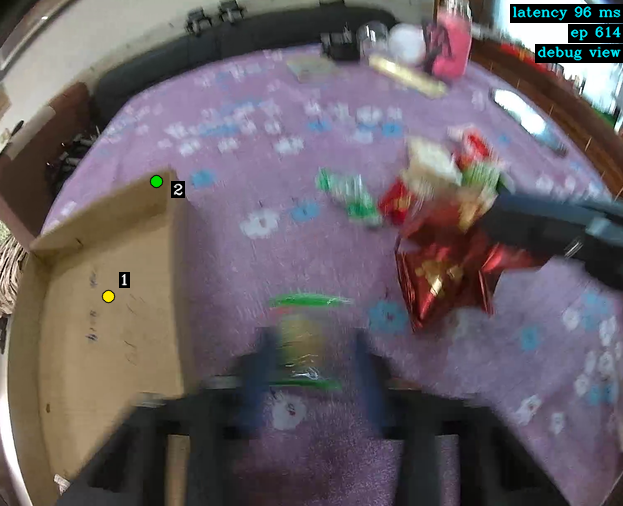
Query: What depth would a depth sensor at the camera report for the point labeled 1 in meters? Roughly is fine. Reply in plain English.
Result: It's about 0.15 m away.
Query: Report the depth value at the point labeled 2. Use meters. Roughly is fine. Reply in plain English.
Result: The camera is 0.17 m from the point labeled 2.
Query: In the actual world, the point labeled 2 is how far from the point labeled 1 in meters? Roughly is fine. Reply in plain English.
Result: I get 0.10 m.
